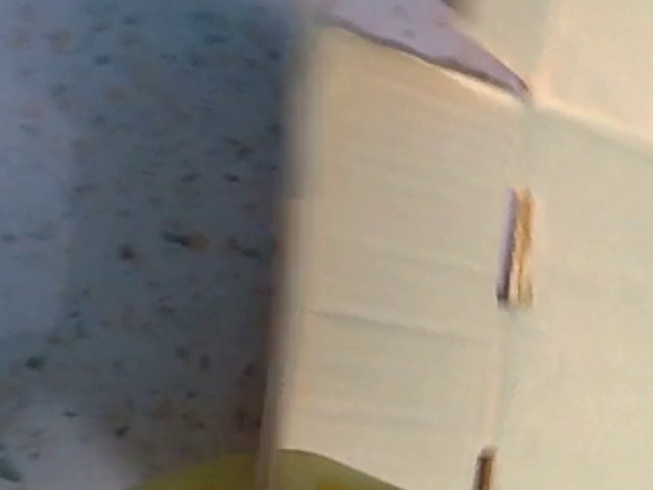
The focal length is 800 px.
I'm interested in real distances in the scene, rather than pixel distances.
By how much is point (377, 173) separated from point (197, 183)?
1.27 inches

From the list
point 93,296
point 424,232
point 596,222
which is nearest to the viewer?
point 93,296

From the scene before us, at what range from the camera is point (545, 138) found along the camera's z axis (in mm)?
152

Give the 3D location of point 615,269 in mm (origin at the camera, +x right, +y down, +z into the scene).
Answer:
(57, 5, 163)

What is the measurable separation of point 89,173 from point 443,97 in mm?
64

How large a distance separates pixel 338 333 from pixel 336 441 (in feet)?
0.06

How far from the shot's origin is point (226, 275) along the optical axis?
4.66 inches

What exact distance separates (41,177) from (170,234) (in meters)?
0.02

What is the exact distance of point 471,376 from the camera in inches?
5.69

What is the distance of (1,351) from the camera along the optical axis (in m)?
0.10

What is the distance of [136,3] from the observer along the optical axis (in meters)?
0.11

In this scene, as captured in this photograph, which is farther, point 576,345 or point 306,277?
point 576,345

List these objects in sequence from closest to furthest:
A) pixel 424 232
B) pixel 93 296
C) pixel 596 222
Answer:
pixel 93 296 < pixel 424 232 < pixel 596 222

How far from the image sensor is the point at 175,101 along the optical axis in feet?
0.37

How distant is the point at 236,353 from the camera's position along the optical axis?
0.12 meters

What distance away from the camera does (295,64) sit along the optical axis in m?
0.12

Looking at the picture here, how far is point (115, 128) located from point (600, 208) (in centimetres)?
9.8

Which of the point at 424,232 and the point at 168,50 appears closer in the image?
the point at 168,50

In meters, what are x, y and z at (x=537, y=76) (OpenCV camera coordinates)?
(0.039, -0.031, 0.151)

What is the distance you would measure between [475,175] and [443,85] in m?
0.02

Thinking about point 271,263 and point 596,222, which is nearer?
point 271,263

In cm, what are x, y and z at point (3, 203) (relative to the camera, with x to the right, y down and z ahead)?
(-4.2, -0.5, 10.1)

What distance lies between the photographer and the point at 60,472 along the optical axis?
0.349 ft
